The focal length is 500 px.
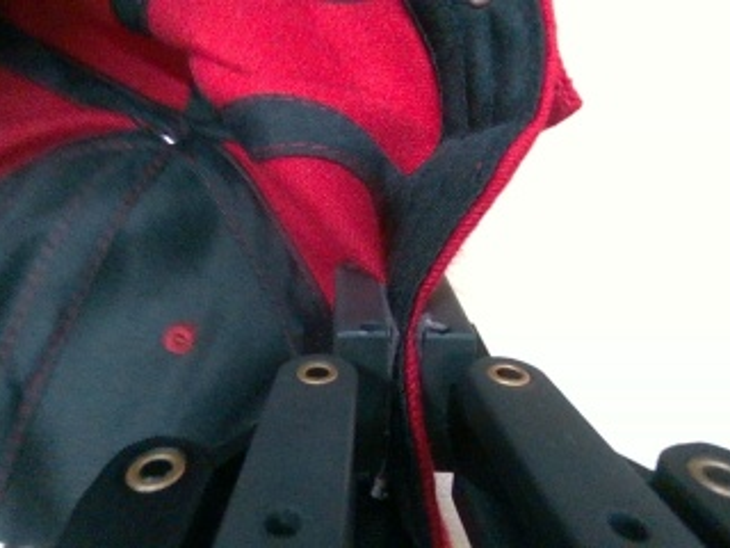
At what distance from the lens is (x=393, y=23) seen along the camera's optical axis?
0.347ft

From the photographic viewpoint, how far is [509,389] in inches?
2.69

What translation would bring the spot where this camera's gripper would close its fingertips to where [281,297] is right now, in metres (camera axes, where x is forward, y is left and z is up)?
(0.008, 0.022, 0.001)

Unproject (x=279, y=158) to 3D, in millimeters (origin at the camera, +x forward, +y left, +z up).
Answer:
(111, 19, 26)

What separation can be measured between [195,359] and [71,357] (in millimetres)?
27

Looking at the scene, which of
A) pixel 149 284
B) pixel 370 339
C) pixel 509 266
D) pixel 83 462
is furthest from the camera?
pixel 509 266

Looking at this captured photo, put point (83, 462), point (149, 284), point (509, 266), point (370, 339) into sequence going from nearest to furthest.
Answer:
point (370, 339), point (83, 462), point (149, 284), point (509, 266)

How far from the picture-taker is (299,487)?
51 mm

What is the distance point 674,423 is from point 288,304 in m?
0.108

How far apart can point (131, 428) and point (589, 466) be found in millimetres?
91

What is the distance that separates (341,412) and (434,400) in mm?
20

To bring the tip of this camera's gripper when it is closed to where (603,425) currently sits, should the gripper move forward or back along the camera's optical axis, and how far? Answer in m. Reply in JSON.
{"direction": "forward", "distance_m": 0.022}

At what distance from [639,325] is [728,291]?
0.110 ft

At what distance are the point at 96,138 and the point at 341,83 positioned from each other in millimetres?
77

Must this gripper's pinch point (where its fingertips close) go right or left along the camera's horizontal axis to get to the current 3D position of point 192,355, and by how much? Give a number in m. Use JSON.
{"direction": "left", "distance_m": 0.042}

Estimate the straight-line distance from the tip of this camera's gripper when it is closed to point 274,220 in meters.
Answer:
0.033

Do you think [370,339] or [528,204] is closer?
[370,339]

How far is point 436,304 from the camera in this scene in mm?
84

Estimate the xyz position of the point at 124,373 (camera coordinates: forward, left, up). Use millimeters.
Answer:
(108, 54, -22)

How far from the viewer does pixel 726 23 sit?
0.686 feet

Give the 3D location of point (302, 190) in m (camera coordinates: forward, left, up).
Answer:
(0.109, 0.014, 0.018)

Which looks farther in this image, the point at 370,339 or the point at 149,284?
the point at 149,284

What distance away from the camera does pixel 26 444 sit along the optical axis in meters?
0.097

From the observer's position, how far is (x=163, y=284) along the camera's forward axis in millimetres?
121

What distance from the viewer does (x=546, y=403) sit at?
2.59 inches

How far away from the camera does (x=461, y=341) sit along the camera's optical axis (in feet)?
0.249

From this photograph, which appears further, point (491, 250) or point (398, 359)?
point (491, 250)
